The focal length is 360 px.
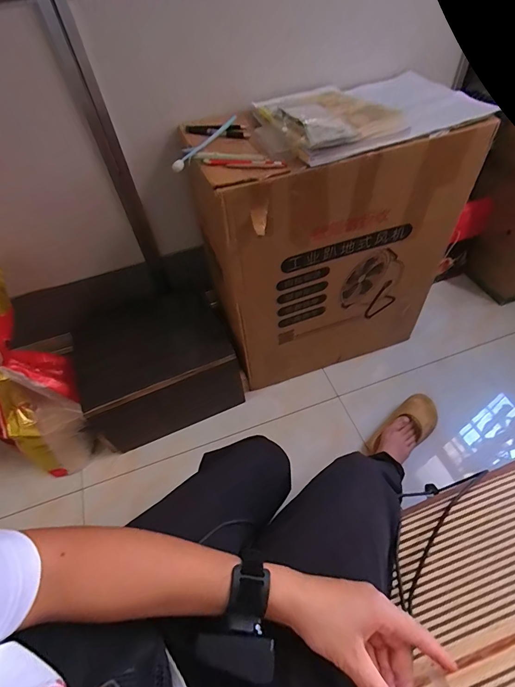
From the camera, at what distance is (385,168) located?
693 millimetres

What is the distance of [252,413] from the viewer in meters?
1.100

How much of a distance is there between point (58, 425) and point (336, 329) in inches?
33.01

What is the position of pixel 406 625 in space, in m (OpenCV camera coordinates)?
(0.136, 0.257, 0.325)

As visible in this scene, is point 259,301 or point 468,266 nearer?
point 259,301

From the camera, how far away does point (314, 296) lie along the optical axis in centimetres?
91.8

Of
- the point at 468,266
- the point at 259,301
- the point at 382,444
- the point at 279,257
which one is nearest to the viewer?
the point at 279,257

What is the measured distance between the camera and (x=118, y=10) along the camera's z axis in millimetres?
645

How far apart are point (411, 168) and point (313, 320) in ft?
1.398

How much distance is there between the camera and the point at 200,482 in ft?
1.846

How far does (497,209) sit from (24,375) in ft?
4.951

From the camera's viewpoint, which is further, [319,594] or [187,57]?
[187,57]

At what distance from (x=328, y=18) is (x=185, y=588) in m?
1.070

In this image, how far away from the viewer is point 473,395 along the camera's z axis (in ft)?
3.571

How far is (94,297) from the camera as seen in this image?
1.101m

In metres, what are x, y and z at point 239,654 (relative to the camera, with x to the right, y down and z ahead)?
(-0.016, 0.272, 0.311)

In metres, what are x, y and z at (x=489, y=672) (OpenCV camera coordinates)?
(0.256, 0.363, 0.392)

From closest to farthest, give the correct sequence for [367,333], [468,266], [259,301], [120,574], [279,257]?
1. [120,574]
2. [279,257]
3. [259,301]
4. [367,333]
5. [468,266]

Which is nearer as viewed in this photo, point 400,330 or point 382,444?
point 382,444

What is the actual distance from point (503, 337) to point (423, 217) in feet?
2.197

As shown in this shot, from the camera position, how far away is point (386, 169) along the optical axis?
0.696 metres

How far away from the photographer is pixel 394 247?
0.876 metres

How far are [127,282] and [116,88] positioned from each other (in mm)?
489
